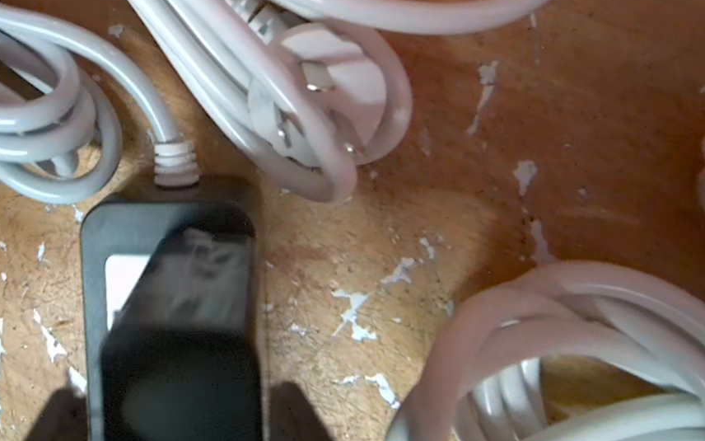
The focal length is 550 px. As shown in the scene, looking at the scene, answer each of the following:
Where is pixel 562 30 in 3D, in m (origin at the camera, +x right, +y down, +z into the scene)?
(0.057, -0.052, 0.178)

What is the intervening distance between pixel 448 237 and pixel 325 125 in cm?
6.6

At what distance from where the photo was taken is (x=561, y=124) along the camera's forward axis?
183 mm

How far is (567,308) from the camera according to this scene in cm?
16.5

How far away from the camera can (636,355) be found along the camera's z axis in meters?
0.170

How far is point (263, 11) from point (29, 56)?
69mm

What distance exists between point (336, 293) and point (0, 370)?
12.3cm

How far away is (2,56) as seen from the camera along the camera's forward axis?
13.3cm

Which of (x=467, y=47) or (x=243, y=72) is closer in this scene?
(x=243, y=72)

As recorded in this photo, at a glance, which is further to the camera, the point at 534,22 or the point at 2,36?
the point at 534,22

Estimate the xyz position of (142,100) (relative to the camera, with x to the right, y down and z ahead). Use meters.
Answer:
(-0.059, -0.031, 0.148)

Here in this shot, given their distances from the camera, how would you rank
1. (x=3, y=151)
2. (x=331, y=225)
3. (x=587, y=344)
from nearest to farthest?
(x=3, y=151) → (x=587, y=344) → (x=331, y=225)

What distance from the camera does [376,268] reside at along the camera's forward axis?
0.187m

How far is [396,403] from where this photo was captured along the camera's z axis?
19.6 cm

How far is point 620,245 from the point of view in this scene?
19.0 centimetres

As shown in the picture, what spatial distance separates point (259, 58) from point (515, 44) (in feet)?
0.271

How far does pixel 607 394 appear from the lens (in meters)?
0.198

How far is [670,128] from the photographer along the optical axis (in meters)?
0.185

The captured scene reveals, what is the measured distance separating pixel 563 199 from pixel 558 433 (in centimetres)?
5.7

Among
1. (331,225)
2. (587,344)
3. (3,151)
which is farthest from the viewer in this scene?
(331,225)

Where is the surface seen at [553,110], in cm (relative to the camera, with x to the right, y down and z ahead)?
(5.4, -3.1, 18.2)

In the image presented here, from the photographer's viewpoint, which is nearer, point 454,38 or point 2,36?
point 2,36
